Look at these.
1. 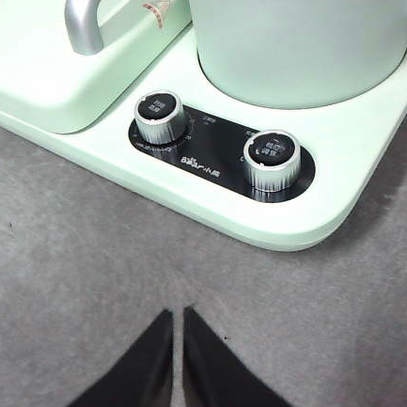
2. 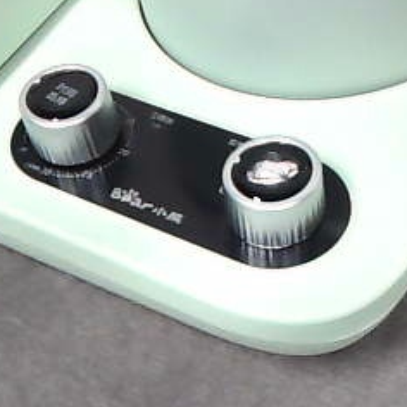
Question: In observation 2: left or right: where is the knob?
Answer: left

